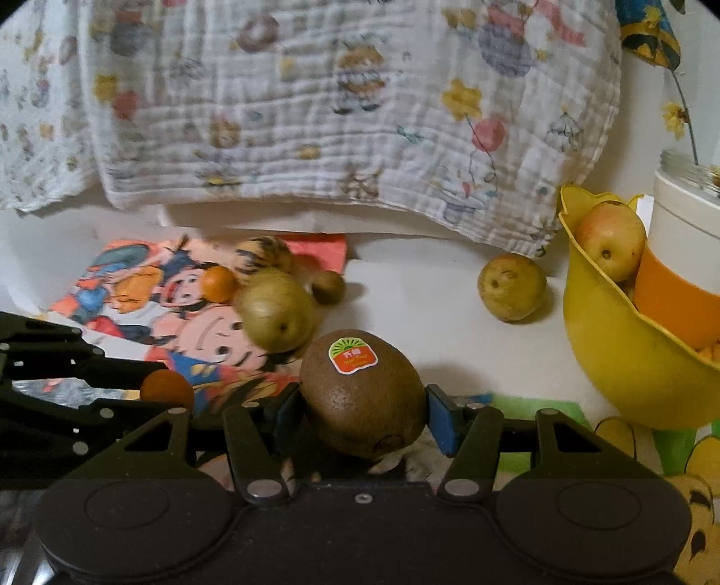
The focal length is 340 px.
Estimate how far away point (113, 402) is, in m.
0.119
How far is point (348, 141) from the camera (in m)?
0.233
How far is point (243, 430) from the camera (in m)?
0.080
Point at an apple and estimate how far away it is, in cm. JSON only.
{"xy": [611, 234], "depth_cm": 17.2}
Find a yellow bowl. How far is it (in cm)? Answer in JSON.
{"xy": [603, 327], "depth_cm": 15.6}
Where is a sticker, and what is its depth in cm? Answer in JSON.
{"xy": [351, 354], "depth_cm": 12.9}
